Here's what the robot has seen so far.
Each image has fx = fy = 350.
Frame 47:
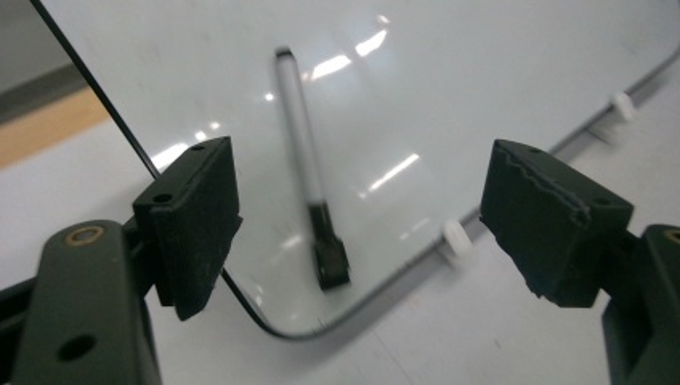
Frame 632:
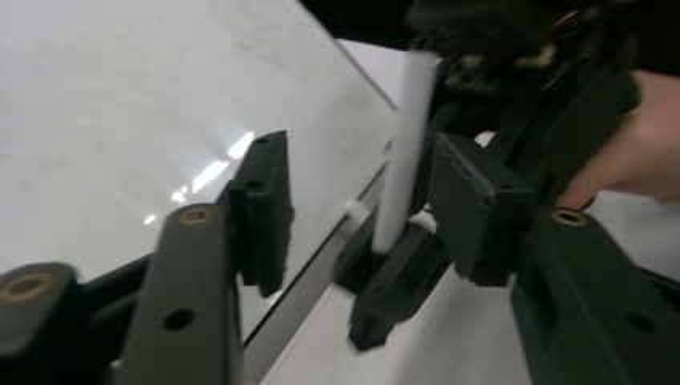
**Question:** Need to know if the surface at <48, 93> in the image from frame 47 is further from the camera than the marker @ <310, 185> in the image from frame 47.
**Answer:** yep

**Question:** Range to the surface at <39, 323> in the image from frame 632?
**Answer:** around 51mm

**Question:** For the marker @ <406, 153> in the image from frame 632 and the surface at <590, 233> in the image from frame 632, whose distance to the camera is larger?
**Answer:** the marker @ <406, 153> in the image from frame 632

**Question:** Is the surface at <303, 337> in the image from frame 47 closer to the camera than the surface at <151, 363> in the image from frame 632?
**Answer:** nope

